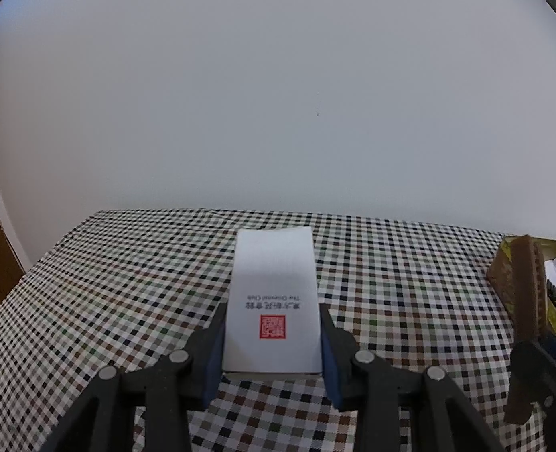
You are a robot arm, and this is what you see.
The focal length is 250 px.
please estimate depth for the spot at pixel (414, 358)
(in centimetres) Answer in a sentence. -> In camera coordinates, the spot at pixel (414, 358) has a depth of 14.9 cm.
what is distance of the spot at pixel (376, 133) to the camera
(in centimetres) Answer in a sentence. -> The spot at pixel (376, 133) lies at roughly 28.4 cm from the camera.
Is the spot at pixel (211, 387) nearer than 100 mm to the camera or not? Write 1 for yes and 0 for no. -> 1
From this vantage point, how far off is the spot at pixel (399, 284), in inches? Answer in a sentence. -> Relative to the camera, the spot at pixel (399, 284) sits at a depth of 8.7 in.
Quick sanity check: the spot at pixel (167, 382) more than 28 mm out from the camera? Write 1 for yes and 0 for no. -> 1
